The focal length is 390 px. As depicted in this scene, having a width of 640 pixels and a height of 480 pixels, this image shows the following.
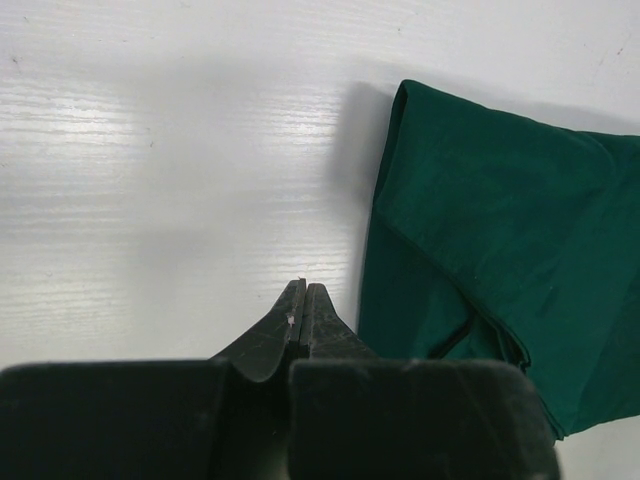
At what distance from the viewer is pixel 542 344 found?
0.878 feet

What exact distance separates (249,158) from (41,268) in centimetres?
11.4

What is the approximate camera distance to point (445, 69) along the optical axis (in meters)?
0.23

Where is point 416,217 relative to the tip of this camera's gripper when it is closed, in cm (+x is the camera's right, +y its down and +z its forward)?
(5.6, -3.1, 5.9)

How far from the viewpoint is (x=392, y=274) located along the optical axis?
0.786 ft

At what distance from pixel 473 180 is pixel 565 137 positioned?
0.06m

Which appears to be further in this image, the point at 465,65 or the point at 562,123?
the point at 562,123

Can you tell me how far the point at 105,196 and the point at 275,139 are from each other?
0.290 ft

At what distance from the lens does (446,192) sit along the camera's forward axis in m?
0.21

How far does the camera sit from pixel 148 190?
0.632ft

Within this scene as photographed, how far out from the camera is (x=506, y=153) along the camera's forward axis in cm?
21.5

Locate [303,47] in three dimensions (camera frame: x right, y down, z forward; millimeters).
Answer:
(-10, -101, 198)

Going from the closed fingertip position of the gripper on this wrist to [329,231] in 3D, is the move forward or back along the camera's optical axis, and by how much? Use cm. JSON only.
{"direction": "forward", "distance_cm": 8.5}

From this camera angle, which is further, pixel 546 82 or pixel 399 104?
pixel 546 82

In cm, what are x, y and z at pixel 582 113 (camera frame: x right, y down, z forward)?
(18.7, -9.5, 27.8)

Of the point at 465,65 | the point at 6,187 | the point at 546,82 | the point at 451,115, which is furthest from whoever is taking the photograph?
the point at 546,82

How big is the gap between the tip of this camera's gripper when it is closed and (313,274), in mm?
90

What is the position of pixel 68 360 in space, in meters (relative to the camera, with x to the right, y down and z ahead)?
(-0.133, 0.060, 0.203)

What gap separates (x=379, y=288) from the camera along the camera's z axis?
24.5cm

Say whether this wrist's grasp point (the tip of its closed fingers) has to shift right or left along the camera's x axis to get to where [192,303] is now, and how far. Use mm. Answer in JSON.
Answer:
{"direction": "left", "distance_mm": 67}

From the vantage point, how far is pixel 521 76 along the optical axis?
9.86 inches

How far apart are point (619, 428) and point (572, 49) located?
41.5 cm

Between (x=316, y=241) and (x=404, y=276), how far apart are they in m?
0.06

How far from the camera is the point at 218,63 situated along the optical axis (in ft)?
0.61

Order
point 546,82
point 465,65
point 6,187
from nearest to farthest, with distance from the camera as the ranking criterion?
point 6,187
point 465,65
point 546,82

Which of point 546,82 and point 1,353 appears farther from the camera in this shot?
point 546,82

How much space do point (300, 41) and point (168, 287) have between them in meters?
0.15
